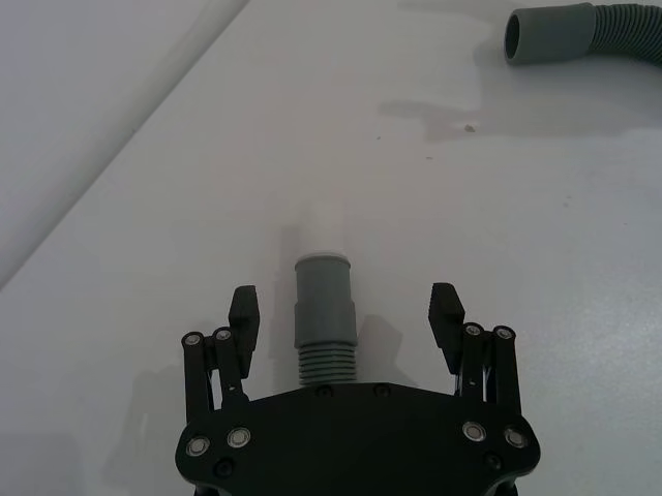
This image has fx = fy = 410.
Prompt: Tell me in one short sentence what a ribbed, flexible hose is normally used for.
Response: It is normally used to carry air or water from one place to another.

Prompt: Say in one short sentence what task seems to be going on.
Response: The robot seems to be lining up to grasp the end of a grey hose.

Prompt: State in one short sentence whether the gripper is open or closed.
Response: The gripper is open.

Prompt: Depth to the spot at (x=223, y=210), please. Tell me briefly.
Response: 8.3 inches.

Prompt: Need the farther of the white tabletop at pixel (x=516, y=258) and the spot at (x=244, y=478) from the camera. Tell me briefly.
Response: That's the white tabletop at pixel (x=516, y=258).

